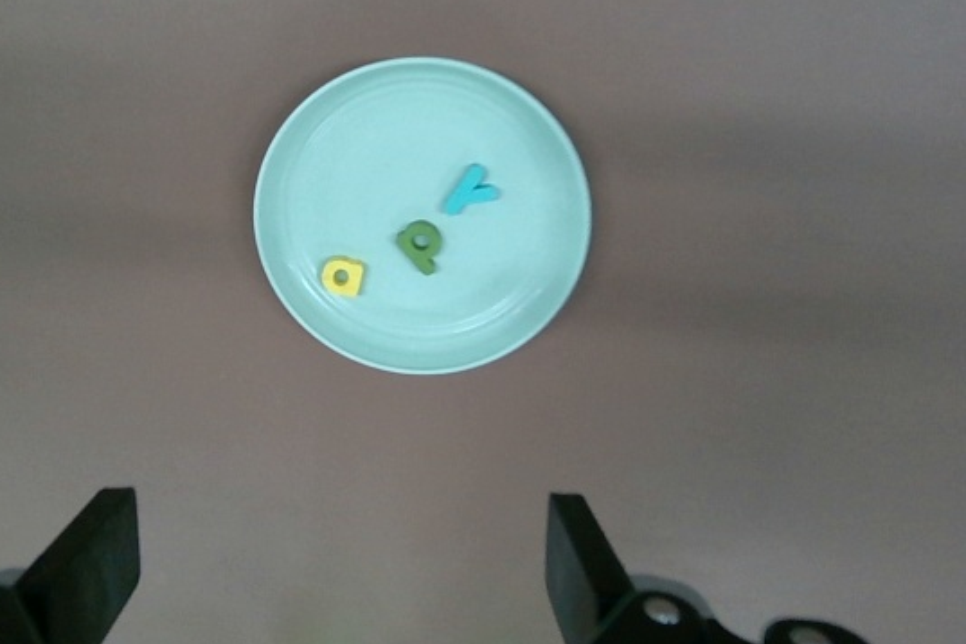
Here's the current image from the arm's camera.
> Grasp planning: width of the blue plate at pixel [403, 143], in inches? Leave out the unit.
7.8
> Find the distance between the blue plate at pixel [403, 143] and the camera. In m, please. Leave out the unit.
0.415
